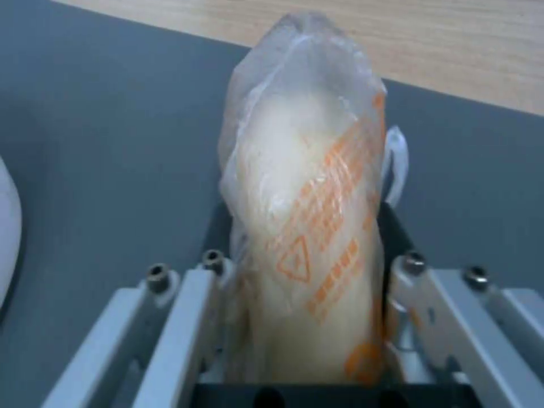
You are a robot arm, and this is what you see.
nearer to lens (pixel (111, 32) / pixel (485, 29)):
pixel (485, 29)
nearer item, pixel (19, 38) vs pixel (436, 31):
pixel (436, 31)
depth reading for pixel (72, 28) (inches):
10.4
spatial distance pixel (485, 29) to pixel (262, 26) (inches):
6.7
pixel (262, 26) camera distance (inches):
9.2
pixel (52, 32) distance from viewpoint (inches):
10.2
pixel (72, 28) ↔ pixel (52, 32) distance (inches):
0.7
